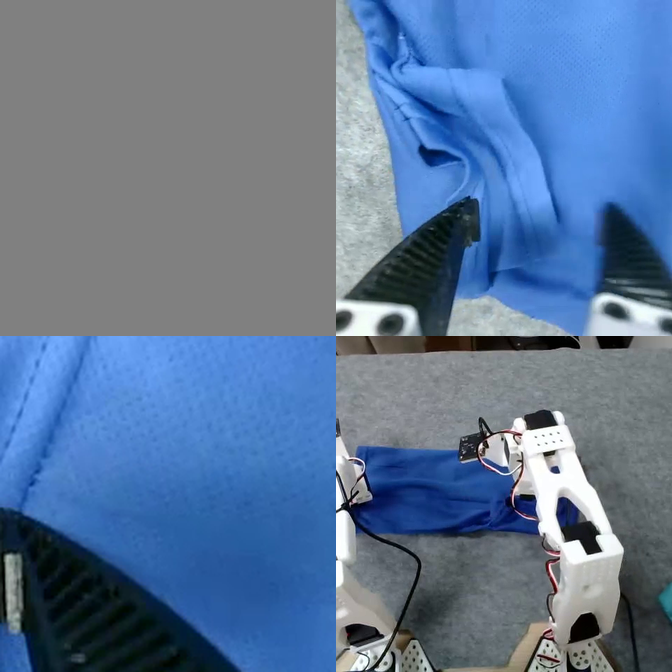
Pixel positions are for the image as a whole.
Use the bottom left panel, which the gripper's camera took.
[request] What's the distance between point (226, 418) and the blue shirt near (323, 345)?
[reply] approx. 1.8 centimetres
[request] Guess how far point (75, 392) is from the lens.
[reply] approx. 11.7 centimetres
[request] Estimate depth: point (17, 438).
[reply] approx. 11.7 centimetres
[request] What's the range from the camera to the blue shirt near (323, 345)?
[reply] approx. 12.0 centimetres
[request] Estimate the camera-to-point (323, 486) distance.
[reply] approx. 12.8 centimetres
